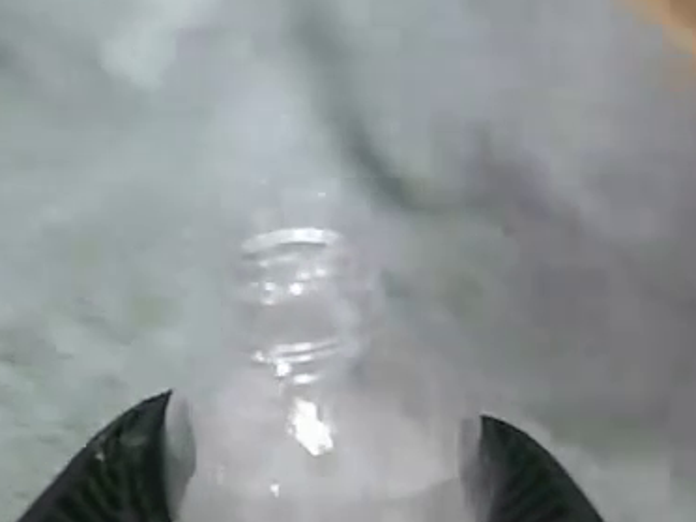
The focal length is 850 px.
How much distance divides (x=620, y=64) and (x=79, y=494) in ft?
0.328

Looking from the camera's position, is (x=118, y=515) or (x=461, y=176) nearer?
(x=118, y=515)

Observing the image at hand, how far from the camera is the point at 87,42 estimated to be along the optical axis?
132 mm

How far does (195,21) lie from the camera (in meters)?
0.131

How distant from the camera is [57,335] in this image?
15.3 centimetres

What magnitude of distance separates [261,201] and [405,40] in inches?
1.37

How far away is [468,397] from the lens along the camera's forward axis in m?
0.156

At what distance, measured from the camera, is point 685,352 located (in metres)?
0.157

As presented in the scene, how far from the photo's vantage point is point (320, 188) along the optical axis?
0.465 feet

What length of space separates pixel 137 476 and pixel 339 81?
67 mm

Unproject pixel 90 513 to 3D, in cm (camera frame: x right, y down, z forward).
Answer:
(-3.1, 3.1, 10.1)

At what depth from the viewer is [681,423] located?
16.2 centimetres

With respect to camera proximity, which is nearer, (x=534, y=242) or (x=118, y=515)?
(x=118, y=515)

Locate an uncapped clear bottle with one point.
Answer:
(294,317)

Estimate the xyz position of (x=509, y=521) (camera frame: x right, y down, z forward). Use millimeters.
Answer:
(20, 32, 105)

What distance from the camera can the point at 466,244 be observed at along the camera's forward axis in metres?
0.146
